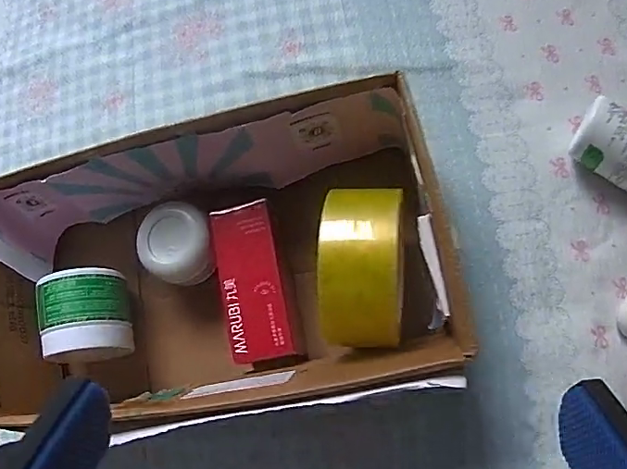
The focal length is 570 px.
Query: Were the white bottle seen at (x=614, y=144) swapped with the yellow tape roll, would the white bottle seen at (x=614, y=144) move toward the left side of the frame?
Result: yes
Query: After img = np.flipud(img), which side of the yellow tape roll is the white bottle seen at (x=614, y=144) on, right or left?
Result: right
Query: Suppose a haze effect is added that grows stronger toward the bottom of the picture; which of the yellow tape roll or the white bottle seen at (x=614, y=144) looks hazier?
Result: the yellow tape roll
